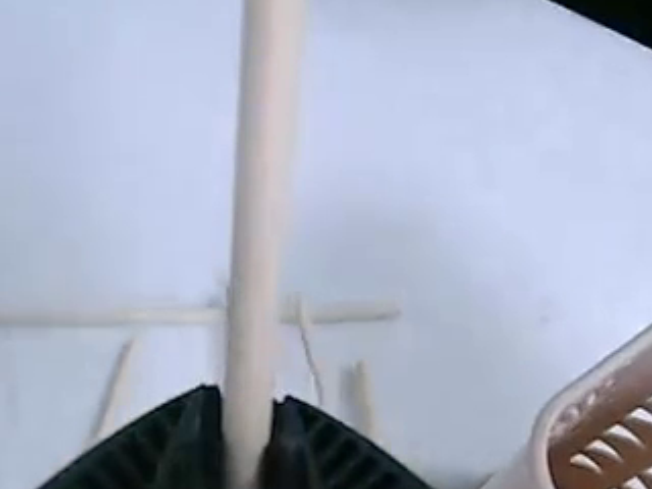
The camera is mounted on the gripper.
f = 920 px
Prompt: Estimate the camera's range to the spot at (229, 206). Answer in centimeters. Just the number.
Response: 38.8

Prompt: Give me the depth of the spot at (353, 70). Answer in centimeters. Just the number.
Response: 42.9

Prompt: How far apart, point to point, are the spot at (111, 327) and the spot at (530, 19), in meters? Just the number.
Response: 0.249

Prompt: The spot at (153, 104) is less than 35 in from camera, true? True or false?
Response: True.

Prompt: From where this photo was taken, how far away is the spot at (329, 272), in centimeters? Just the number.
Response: 37.7

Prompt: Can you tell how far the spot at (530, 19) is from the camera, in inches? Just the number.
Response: 17.8

